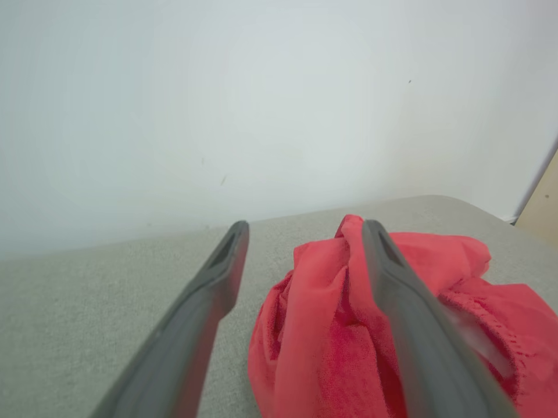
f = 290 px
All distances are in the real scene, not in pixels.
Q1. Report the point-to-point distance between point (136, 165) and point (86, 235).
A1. 132 mm

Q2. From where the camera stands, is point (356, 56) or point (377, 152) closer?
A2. point (356, 56)

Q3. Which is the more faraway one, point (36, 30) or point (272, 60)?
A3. point (272, 60)

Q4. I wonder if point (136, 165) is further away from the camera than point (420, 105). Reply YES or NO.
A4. NO

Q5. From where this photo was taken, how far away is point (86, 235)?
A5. 435 mm

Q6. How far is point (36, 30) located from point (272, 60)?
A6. 279 mm

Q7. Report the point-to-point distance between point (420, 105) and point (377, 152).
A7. 138 mm

